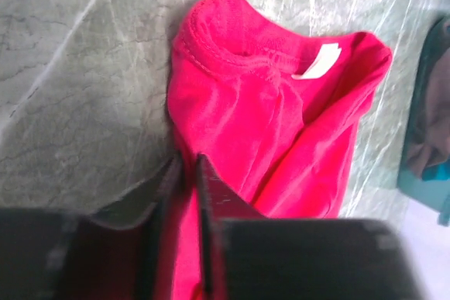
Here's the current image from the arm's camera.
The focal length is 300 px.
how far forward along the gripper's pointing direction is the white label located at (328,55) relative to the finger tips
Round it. 3 in
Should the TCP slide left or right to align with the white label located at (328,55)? right
